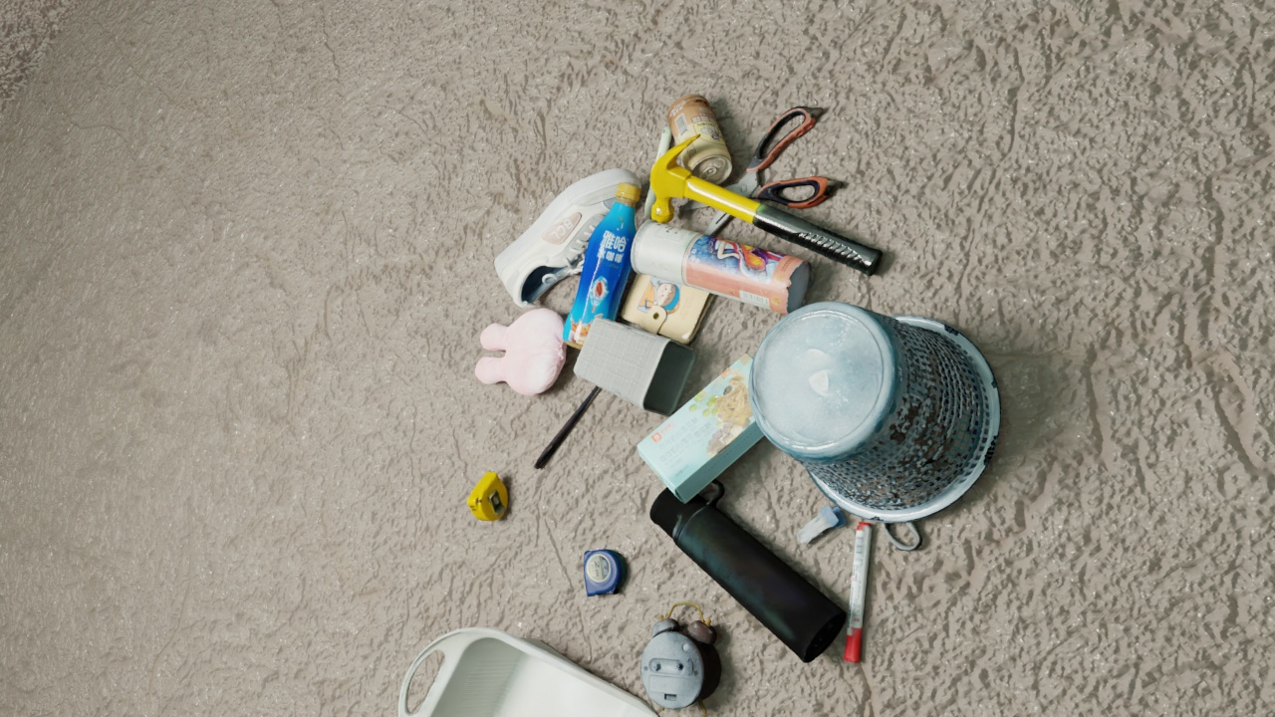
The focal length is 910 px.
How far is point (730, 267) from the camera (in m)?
1.062
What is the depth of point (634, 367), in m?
1.083
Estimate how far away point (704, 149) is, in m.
1.132
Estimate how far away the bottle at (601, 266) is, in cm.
118.1
